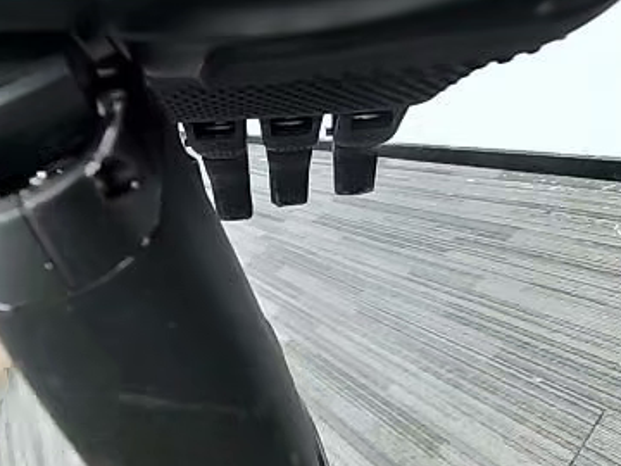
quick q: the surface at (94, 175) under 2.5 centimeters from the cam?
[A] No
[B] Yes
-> [A] No
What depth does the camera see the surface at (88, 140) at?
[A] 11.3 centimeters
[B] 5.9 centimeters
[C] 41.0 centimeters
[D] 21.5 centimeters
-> [B] 5.9 centimeters
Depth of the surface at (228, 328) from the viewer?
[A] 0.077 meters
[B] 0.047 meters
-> [A] 0.077 meters
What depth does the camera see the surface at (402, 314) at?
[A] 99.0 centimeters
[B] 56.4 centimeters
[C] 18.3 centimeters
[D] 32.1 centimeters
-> [A] 99.0 centimeters
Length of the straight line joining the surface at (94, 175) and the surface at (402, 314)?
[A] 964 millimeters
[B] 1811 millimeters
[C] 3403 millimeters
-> [A] 964 millimeters
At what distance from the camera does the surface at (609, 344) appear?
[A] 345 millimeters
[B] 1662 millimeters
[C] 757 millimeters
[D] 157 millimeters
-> [C] 757 millimeters
